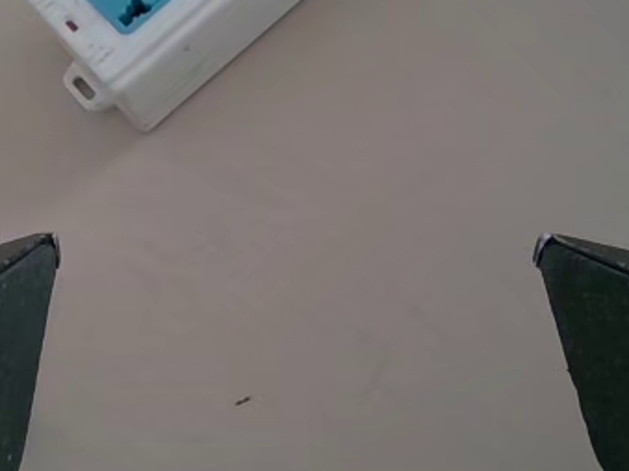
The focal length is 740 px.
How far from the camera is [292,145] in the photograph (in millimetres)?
240

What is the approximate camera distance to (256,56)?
24.9 centimetres

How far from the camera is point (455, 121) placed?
23.7 centimetres

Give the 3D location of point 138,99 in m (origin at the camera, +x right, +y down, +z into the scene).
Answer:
(-0.055, -0.043, 0.225)

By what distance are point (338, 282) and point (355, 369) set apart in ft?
0.087

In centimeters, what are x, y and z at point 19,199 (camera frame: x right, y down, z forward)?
(-10.1, -1.2, 24.2)

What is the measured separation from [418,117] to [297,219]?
0.051m

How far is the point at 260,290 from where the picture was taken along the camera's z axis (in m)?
0.228

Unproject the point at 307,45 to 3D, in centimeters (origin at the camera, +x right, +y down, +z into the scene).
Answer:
(-0.3, -6.5, 24.9)

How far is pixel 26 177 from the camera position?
0.244 metres

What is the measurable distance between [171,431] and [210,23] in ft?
0.412

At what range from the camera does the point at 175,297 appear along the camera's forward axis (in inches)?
9.03

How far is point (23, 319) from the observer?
0.280ft

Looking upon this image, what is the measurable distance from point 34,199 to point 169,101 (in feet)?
0.190

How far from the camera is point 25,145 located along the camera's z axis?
0.247 metres

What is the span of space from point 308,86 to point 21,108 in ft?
0.339

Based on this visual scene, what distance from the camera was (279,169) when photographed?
0.780 feet

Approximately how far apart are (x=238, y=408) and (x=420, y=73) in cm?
12.2
